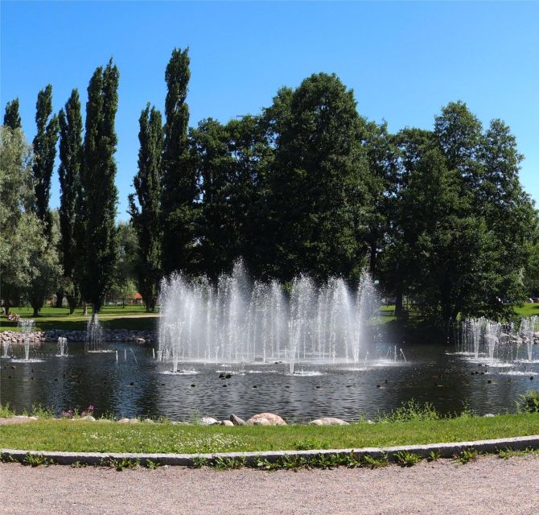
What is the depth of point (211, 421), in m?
12.289
